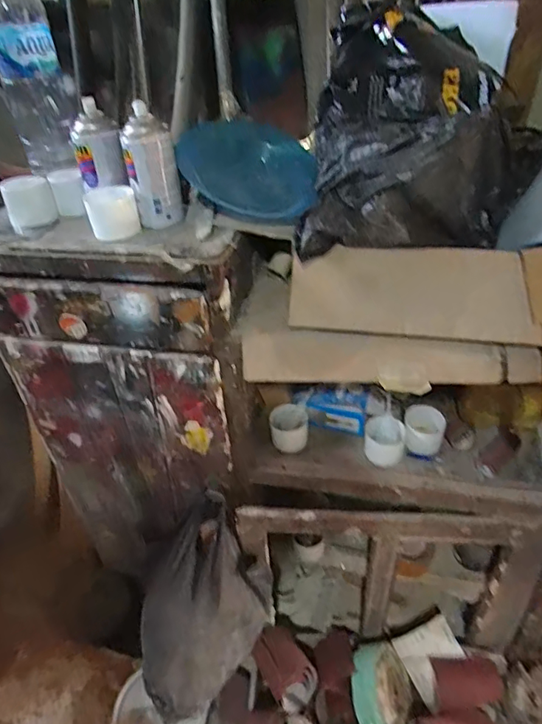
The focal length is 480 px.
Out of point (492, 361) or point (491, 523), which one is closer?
point (492, 361)

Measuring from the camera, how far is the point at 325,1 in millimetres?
745

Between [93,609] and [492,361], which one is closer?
[492,361]

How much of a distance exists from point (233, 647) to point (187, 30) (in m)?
1.027

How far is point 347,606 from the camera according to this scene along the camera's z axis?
1.129 meters

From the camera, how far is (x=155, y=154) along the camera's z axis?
2.002 ft

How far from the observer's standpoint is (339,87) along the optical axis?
2.063ft

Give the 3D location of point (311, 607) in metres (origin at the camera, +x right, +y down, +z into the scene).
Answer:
(0.100, 0.590, 1.187)

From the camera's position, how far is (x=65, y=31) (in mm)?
938

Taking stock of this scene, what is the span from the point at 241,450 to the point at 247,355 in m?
0.314

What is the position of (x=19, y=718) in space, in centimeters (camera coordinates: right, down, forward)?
(-51.5, 72.7, 102.4)

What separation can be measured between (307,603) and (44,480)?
702mm

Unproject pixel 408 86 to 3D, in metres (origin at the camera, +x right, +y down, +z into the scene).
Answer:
(0.180, -0.360, 0.607)

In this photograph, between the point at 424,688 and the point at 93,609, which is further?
the point at 93,609

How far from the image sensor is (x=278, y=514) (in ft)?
2.622

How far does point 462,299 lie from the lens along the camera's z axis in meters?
0.584

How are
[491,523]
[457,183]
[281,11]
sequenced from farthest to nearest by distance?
[281,11]
[491,523]
[457,183]

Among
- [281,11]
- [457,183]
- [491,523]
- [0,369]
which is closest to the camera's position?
[457,183]

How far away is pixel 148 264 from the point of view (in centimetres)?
62.2

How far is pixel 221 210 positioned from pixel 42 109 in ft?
1.074

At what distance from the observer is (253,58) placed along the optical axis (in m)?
0.968

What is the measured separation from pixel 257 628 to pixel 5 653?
700 millimetres

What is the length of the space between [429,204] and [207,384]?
0.390m
